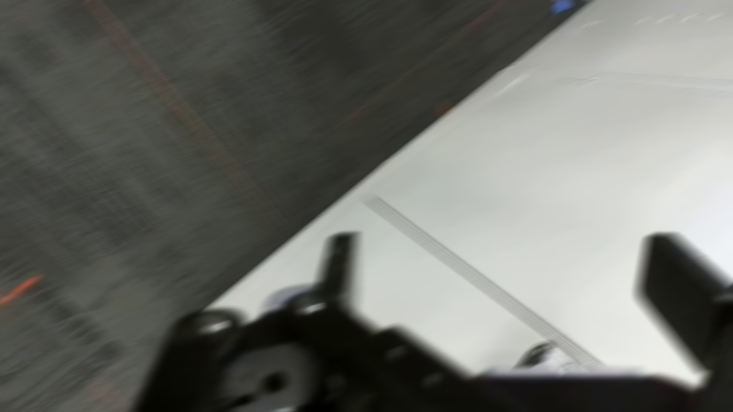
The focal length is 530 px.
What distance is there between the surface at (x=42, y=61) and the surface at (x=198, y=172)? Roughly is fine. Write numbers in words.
thirty-four centimetres
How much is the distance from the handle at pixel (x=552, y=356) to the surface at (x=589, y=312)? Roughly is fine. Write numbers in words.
seven centimetres
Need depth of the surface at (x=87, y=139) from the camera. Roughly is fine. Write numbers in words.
one hundred eight centimetres
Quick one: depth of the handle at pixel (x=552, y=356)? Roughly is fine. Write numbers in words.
forty-nine centimetres
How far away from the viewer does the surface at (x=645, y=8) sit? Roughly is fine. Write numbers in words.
one hundred seven centimetres
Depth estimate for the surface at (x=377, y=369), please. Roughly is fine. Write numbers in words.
nine centimetres
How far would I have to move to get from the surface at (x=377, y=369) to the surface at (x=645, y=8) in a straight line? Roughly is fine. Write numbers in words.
one hundred twenty-three centimetres
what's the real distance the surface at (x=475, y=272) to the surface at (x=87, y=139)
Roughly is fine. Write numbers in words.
eighty-three centimetres
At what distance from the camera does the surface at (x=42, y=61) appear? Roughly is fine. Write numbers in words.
one hundred two centimetres
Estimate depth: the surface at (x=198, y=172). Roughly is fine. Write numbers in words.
one hundred seventeen centimetres
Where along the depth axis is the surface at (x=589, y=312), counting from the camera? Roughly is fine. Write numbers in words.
fifty-two centimetres
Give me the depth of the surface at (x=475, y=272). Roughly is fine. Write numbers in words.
sixty-seven centimetres
